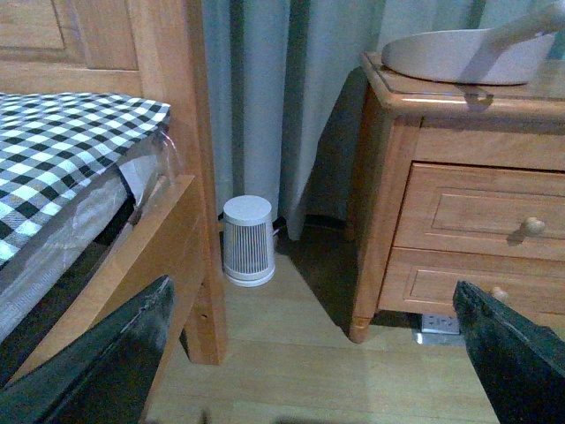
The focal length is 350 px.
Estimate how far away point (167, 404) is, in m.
0.62
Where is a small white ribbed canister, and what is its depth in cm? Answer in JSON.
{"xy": [247, 240], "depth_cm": 81.6}
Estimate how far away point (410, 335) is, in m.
0.75
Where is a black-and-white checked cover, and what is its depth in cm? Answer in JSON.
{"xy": [63, 150], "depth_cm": 26.3}
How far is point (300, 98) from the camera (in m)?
0.80
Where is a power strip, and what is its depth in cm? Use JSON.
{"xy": [440, 324], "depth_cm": 74.0}
